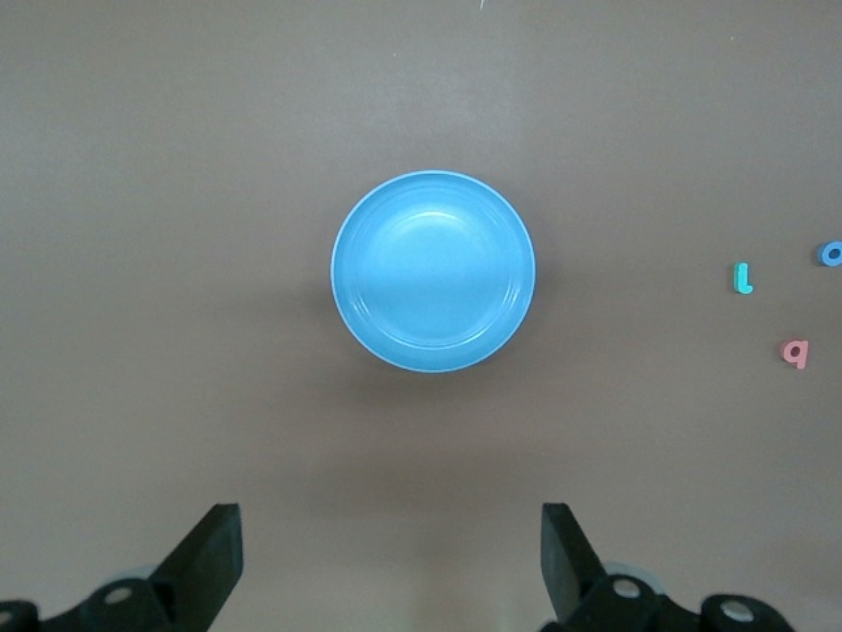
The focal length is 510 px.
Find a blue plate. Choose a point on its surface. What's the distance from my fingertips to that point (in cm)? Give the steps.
Where the fingertips would meet: at (393, 514), depth: about 16.4 cm
Blue plate: at (434, 262), depth: about 50.7 cm
Ahead = object depth - fingertip depth = 50.7 - 16.4 = 34.3 cm
Right of the fingertips: about 2.0 cm
Down from the fingertips: about -12.1 cm
Straight-line distance = sqrt(ahead^2 + right^2 + down^2) = sqrt(34.3^2 + 2.0^2 + (-12.1)^2) = 36.4 cm
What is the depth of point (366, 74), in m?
0.469
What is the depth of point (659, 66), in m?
0.468
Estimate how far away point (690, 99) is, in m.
0.476
